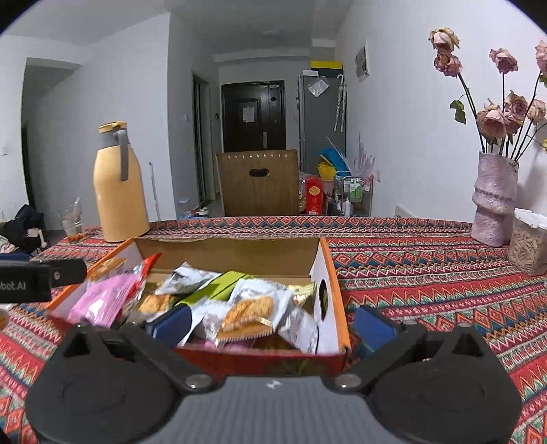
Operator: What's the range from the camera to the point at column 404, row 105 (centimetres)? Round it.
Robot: Approx. 119 centimetres
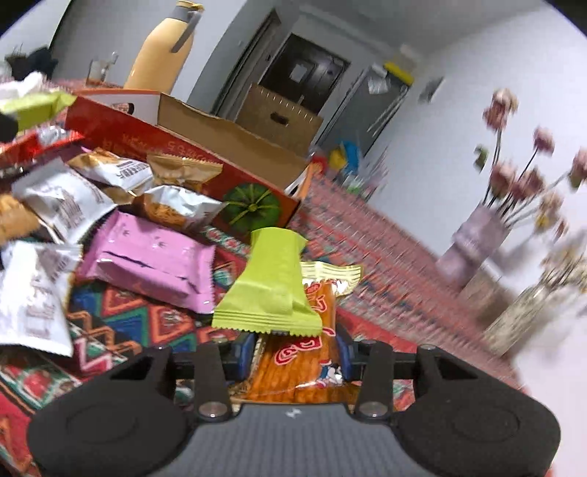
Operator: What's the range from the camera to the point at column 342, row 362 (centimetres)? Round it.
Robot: Approx. 10 centimetres
